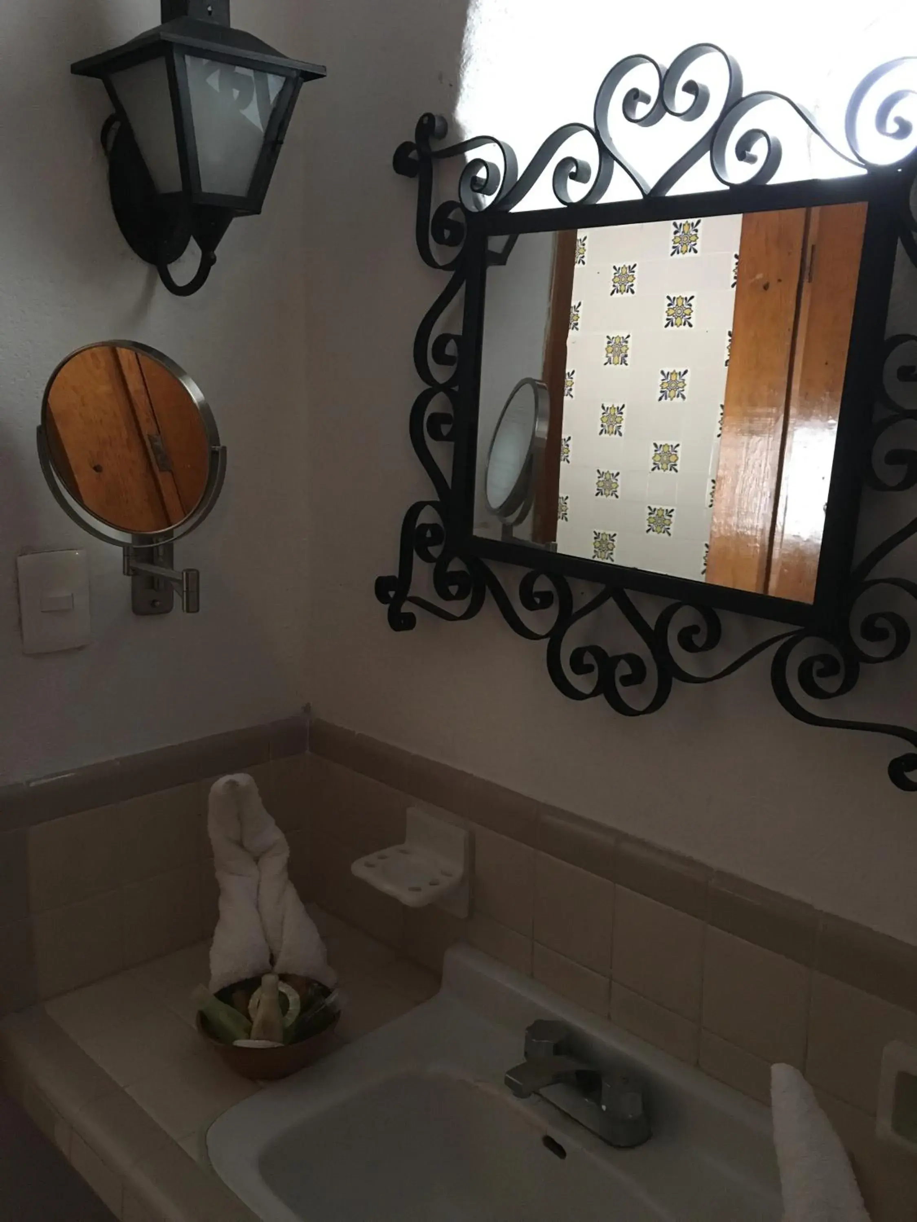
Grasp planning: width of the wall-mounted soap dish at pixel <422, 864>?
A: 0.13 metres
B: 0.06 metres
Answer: A
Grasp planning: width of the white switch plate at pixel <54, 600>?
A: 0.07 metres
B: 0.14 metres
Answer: A
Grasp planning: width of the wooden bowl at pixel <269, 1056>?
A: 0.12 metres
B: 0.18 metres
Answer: A
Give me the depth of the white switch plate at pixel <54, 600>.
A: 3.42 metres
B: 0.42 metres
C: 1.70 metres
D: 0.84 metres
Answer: C
